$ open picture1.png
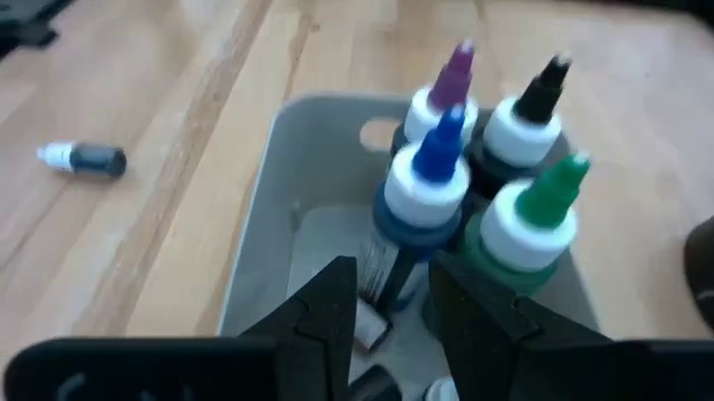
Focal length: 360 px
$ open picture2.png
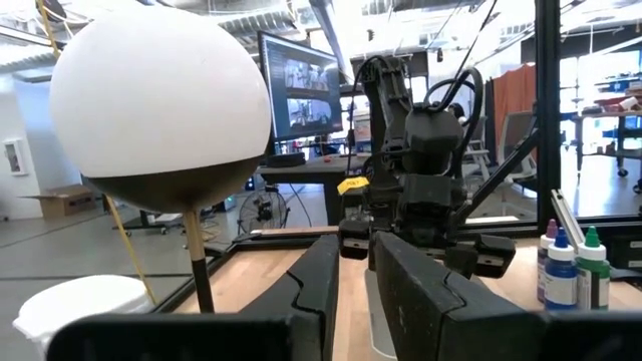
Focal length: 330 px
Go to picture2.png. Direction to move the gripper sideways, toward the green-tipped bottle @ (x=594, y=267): right.
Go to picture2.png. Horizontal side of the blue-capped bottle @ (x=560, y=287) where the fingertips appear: left
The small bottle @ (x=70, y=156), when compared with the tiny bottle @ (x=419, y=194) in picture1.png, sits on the left.
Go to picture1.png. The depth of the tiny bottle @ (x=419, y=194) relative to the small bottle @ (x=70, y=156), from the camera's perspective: closer.
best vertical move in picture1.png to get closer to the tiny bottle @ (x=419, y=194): up
